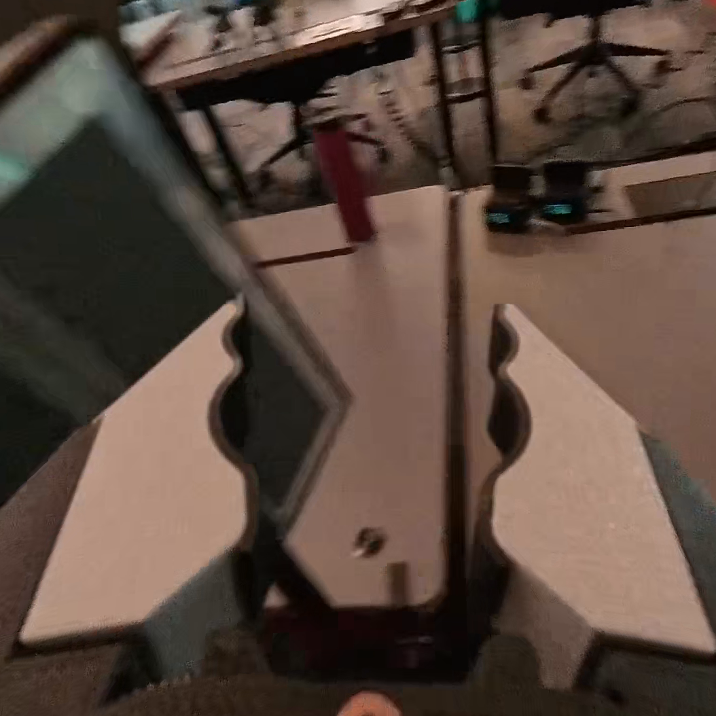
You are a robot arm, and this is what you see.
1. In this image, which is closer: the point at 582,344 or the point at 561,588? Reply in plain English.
The point at 561,588 is nearer.
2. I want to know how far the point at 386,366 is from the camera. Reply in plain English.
The point at 386,366 sits about 29.0 inches away.
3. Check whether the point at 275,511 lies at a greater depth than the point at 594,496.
yes
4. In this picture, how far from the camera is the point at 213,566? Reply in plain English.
The depth is 2.7 inches.
